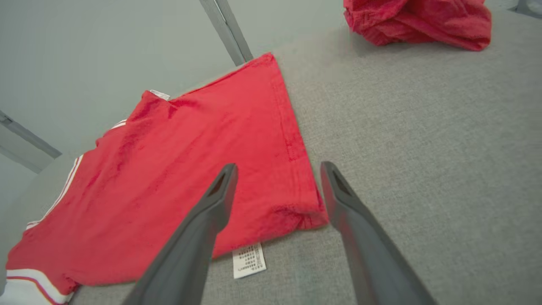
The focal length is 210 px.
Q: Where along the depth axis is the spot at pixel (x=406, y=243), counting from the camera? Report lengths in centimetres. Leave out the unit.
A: 12.8
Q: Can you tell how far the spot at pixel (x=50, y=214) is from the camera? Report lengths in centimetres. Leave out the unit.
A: 29.0
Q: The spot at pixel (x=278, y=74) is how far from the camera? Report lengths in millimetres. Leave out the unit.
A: 291
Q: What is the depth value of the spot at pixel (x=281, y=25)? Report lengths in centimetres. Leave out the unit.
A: 64.9
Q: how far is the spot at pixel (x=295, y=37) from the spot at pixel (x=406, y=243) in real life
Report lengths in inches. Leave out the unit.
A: 27.4
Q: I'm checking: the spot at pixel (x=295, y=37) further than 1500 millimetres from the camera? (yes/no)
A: no
